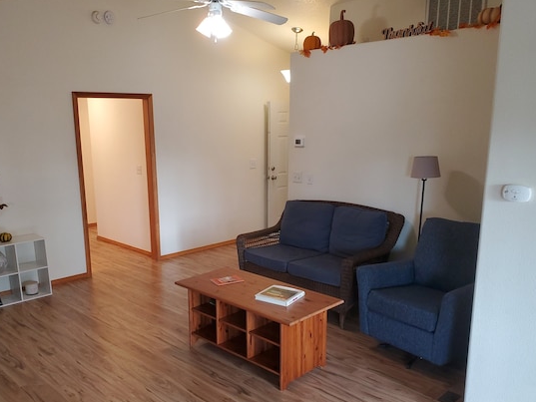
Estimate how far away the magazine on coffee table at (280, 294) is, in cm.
312.9
